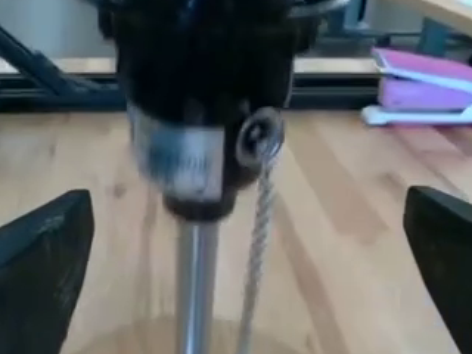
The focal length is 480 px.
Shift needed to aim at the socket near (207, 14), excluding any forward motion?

Left by 11 millimeters; up by 45 millimeters

